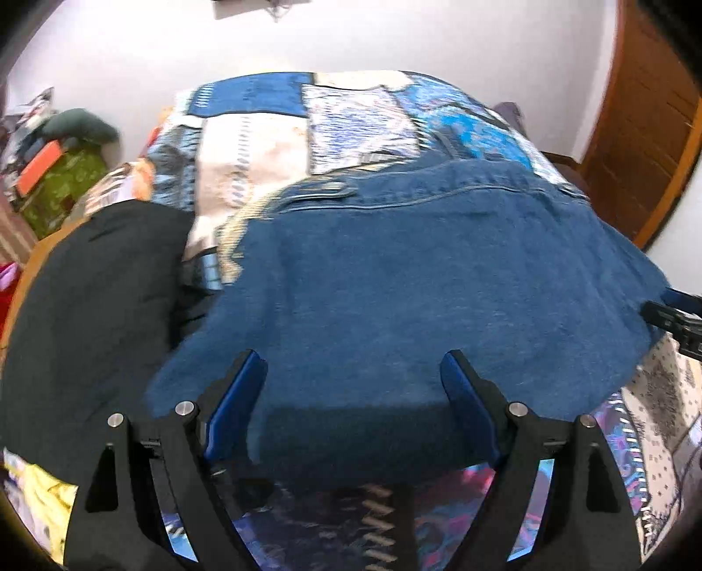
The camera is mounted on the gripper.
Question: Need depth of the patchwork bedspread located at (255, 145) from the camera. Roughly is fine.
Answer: Roughly 32cm.

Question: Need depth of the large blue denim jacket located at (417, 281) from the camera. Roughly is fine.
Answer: Roughly 16cm.

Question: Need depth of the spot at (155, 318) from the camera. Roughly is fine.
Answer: Roughly 15cm.

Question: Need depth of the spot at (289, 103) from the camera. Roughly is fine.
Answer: Roughly 37cm.

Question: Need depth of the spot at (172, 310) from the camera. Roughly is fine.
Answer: Roughly 17cm.

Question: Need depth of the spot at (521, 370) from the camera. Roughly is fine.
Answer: Roughly 12cm.

